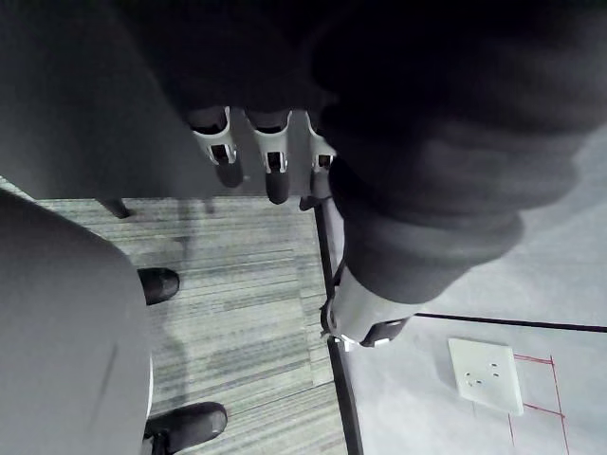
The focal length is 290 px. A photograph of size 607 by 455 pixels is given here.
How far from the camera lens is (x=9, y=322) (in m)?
0.12

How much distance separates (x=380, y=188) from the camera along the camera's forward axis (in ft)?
0.21

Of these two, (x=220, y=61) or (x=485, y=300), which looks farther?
(x=485, y=300)

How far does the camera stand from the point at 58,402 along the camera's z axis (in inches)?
5.41

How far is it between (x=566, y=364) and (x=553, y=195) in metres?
0.40

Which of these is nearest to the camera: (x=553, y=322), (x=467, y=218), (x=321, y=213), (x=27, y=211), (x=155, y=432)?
(x=467, y=218)

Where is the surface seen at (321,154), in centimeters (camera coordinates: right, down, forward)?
(0.5, -4.1, 14.2)

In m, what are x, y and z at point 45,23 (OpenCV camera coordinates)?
(-0.154, -0.124, 0.161)

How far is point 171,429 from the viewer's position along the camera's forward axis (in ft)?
1.78

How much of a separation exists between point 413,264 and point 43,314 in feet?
0.56

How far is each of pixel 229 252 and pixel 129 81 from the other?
459 millimetres

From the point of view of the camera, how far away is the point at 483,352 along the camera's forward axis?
0.41 meters

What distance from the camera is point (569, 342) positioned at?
0.32m

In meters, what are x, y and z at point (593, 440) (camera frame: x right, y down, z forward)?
(0.308, 0.223, 0.307)

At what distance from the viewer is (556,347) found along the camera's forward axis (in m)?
0.33

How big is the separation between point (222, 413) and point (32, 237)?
0.58 meters

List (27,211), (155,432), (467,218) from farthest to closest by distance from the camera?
(155,432) > (27,211) > (467,218)

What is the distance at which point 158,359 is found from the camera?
55.7cm

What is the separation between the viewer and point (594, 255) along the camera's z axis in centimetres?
29.5

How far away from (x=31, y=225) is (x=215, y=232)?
19.33 inches

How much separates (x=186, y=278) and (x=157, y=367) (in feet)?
0.57

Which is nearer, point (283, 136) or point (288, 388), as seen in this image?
point (283, 136)
